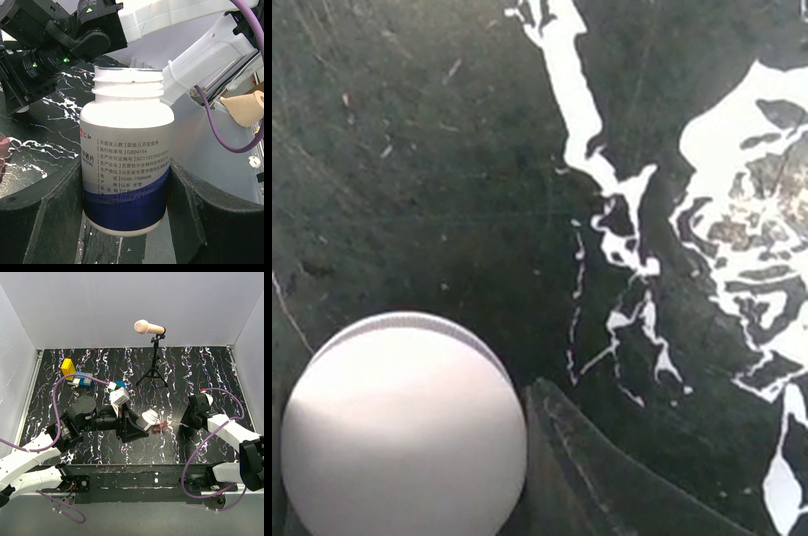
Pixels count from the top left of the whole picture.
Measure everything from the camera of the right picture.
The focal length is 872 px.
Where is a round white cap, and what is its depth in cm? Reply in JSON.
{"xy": [406, 444], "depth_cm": 12.2}
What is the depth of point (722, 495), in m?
0.161
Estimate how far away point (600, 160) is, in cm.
14.4
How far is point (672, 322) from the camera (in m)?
0.151
